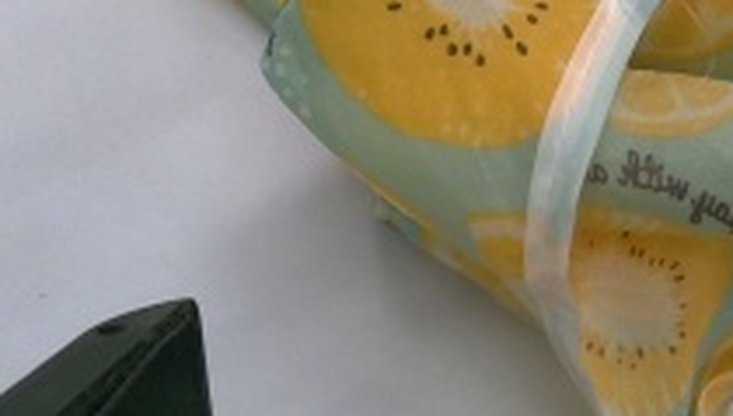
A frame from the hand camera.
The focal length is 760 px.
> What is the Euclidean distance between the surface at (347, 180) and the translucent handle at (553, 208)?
8.0 centimetres.
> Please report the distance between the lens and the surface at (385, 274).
17.3 centimetres.
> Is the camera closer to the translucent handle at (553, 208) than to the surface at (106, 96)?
Yes.
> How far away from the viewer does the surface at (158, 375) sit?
8.2 centimetres.
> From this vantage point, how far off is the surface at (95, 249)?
16.8 centimetres.
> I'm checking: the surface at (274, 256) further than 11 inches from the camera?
No.
